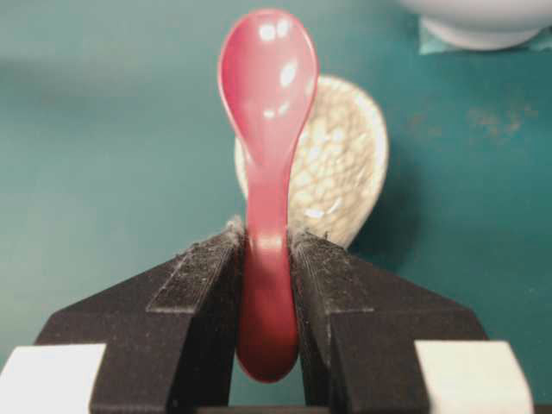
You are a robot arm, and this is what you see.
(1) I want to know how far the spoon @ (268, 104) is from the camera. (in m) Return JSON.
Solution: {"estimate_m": 0.171}
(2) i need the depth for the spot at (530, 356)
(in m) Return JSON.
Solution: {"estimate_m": 0.212}
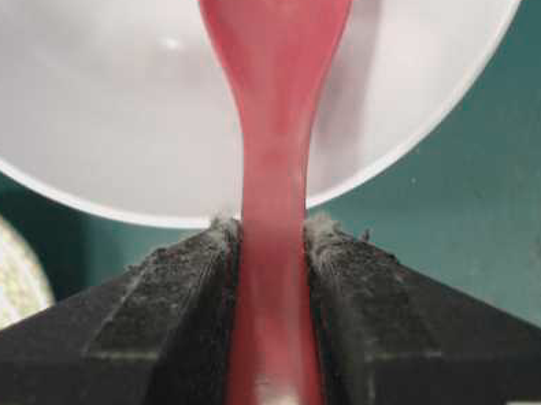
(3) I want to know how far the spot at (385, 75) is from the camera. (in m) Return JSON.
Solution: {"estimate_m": 0.214}
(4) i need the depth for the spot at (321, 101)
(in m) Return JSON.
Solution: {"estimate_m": 0.227}
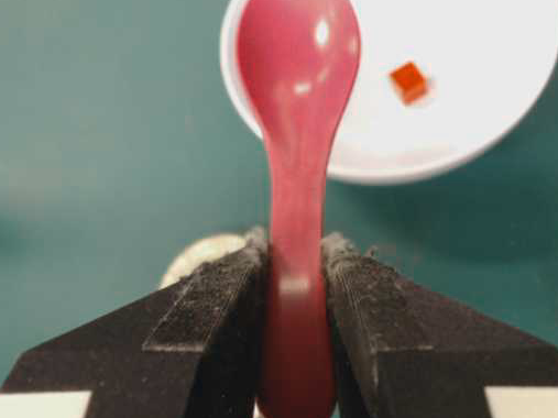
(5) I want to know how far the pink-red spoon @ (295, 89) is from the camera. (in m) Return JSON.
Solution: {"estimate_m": 0.171}
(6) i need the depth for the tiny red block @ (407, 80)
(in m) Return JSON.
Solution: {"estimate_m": 0.372}
